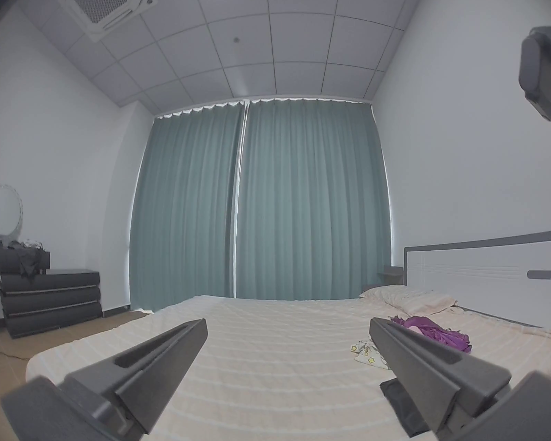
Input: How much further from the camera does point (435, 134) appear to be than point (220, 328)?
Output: about 0.18 m
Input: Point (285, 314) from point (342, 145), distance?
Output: about 2.00 m
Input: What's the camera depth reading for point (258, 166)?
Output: about 2.09 m
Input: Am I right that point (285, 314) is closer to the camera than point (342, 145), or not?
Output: yes
